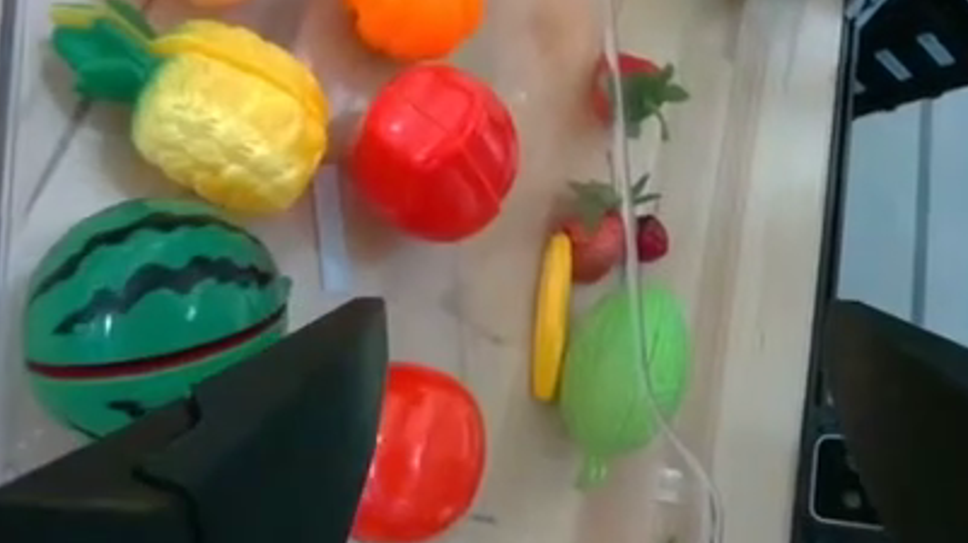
[request] Between the red strawberry at <652, 237> and the striped green melon at <158, 298>, which lies closer to the gripper fingers? Answer in JSON.
[reply] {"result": "striped green melon"}
